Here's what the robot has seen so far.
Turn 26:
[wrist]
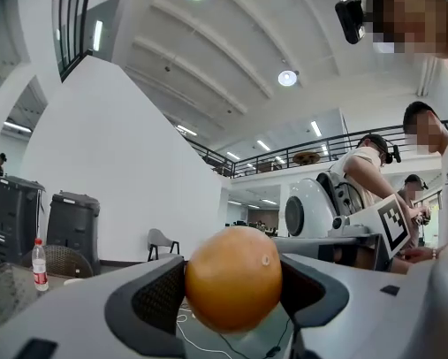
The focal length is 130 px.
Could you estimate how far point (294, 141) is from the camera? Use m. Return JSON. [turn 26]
{"value_m": 6.38}

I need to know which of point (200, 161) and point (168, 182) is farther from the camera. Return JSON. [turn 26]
{"value": "point (200, 161)"}

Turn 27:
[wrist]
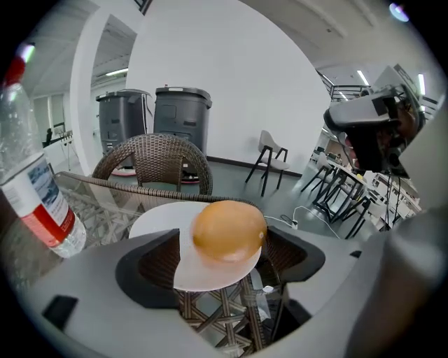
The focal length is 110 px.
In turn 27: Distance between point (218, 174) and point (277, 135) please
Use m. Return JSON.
{"value_m": 1.30}

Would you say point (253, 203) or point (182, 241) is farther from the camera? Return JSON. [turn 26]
{"value": "point (253, 203)"}

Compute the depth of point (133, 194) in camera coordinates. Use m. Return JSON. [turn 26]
{"value_m": 2.00}

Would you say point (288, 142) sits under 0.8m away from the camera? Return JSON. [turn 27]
{"value": false}

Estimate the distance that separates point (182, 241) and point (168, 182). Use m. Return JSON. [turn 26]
{"value_m": 1.21}

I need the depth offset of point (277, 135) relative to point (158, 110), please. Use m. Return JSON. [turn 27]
{"value_m": 0.94}

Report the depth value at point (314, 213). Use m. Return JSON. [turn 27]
{"value_m": 1.24}

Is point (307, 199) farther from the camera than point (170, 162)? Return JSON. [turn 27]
{"value": true}

